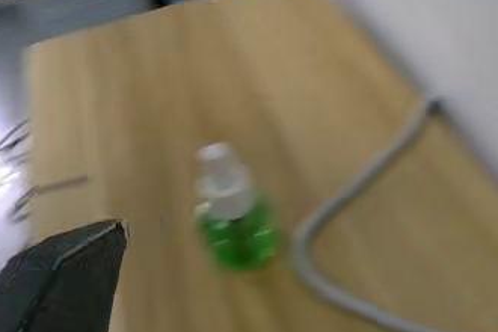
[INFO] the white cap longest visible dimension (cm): 4.0
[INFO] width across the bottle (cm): 3.8
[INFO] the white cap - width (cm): 2.7
